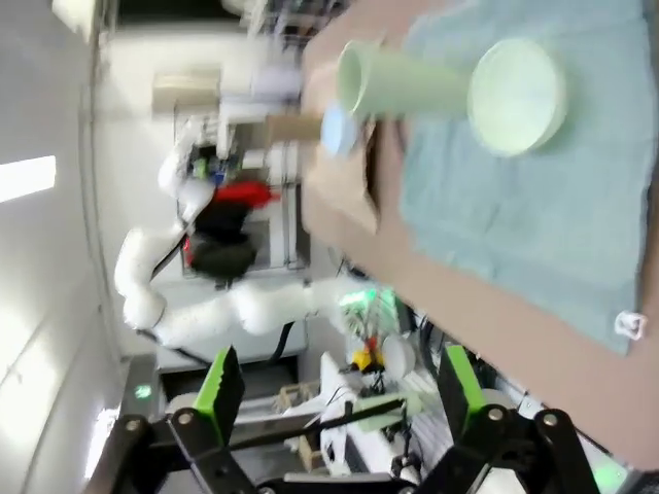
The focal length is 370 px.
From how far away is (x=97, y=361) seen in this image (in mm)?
3501

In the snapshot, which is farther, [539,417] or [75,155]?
[75,155]

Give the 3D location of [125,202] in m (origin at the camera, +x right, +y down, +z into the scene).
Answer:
(-2.316, -0.580, 3.761)

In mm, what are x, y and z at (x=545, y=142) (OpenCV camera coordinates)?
(218, -113, 326)

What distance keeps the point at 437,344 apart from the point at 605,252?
563mm

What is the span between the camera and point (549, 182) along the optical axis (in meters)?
0.331

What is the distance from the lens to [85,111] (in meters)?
3.250

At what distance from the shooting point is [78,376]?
9.964 ft

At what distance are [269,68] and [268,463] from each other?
396.0cm

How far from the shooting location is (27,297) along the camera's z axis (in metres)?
2.356

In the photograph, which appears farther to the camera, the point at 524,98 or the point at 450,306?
the point at 450,306

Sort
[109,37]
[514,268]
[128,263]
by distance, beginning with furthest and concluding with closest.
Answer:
1. [109,37]
2. [128,263]
3. [514,268]

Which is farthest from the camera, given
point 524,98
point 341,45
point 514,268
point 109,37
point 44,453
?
point 109,37

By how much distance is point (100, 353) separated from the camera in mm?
3610

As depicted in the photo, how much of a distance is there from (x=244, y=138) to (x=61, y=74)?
2142 mm

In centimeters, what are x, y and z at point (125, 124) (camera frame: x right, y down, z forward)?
(-225.0, -142.0, 350.5)

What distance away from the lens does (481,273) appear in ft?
1.501

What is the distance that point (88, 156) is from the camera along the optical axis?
3.407 metres

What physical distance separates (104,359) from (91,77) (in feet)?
10.586

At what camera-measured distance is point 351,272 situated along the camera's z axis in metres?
1.141

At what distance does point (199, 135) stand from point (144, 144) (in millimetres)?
3308

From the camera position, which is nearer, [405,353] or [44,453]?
[405,353]

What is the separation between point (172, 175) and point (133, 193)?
3.389 metres
